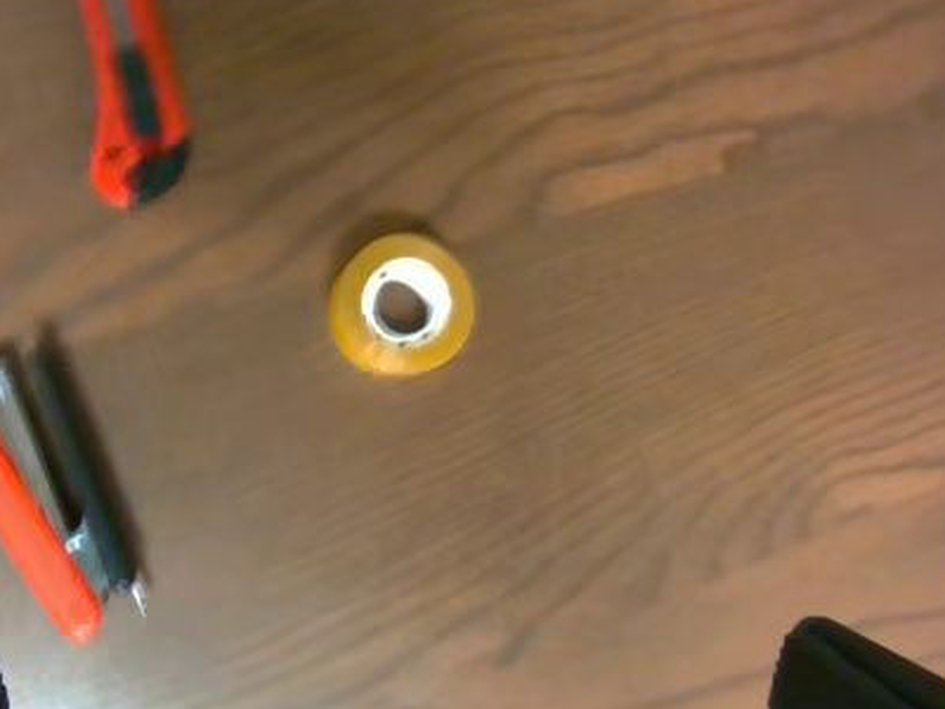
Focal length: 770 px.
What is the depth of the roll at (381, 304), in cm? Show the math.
Physical size ≈ 5.8 cm
Edges: (329, 304), (473, 304)
Size in the image = 473 - 329 = 144 px
Distance = focal length * physical size / size in the image = 770 * 5.8 / 144 = 31.0 cm
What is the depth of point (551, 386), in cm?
33.4
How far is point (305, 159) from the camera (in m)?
0.31
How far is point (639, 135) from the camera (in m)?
0.35
